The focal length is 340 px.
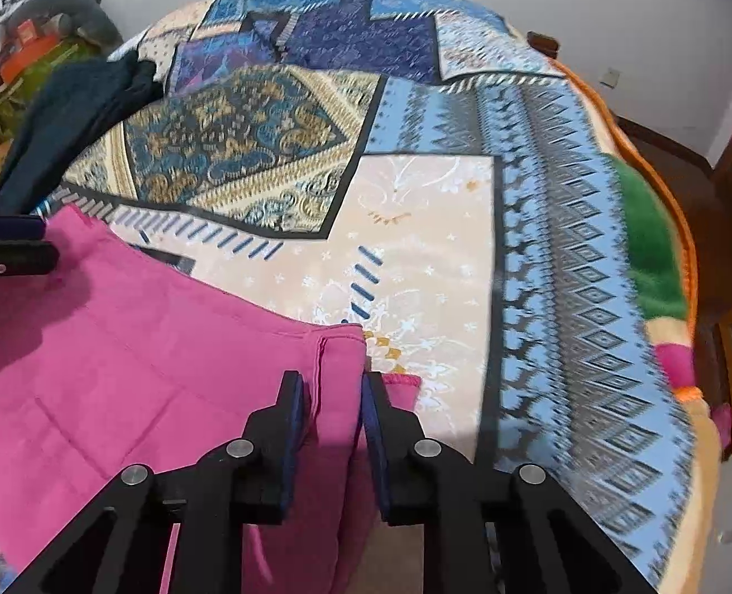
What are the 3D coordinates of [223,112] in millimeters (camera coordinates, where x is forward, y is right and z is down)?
(222, -106, -144)

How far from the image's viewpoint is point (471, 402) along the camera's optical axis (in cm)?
12.0

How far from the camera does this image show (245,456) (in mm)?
70

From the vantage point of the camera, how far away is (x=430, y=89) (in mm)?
265

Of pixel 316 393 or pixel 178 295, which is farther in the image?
pixel 178 295

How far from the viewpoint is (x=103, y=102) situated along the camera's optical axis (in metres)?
0.243

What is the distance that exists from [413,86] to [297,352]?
0.251 metres

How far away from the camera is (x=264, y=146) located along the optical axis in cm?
22.0

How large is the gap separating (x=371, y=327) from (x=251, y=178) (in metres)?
0.131

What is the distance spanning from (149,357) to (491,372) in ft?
0.475

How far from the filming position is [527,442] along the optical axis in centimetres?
10.3

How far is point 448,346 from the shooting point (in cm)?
14.4

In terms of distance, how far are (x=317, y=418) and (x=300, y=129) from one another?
0.205 meters

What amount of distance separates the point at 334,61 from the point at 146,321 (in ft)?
1.183

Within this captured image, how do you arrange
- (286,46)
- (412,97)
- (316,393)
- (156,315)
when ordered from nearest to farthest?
1. (316,393)
2. (156,315)
3. (412,97)
4. (286,46)

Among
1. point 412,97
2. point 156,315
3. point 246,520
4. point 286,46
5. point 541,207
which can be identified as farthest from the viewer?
point 286,46

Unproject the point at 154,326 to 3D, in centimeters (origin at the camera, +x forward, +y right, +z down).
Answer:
(13.7, -9.6, 1.3)

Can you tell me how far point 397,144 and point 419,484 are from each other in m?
0.220

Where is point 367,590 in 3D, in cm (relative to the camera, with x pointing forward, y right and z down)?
(8.6, 0.4, 10.1)

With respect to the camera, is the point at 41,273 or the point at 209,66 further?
the point at 209,66

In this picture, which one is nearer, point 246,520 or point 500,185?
point 246,520

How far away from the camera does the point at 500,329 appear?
0.484ft

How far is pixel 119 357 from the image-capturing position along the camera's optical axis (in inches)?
4.92
